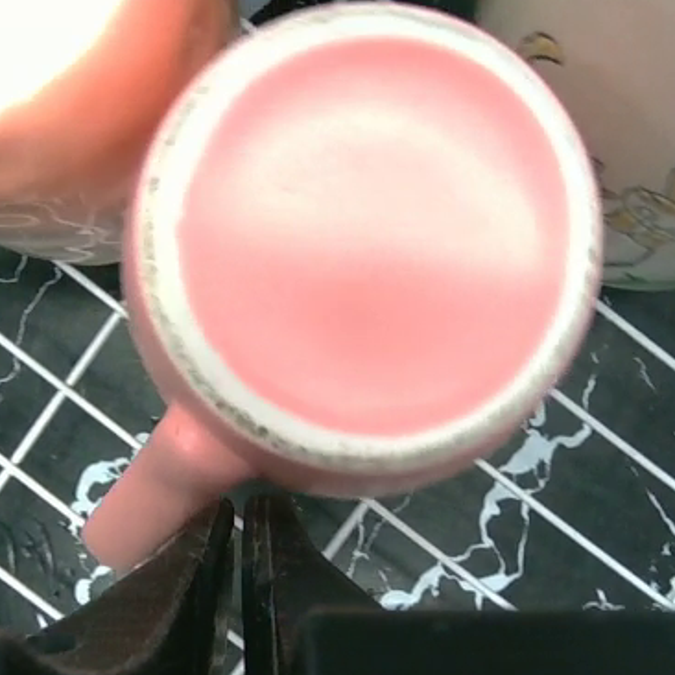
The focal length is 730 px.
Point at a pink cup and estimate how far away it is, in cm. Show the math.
Position in the image: (367, 246)
Edges: (124, 267), (582, 336)
Apparent size = √((582 - 124)² + (336 - 267)²) = 463 px
Physical size ≈ 5.9 cm
Distance = focal length × physical size / apparent size = 730 × 5.9 / 463 = 9.3 cm
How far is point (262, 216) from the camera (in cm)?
8.9
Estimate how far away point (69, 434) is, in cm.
24.1
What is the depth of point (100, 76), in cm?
10.3
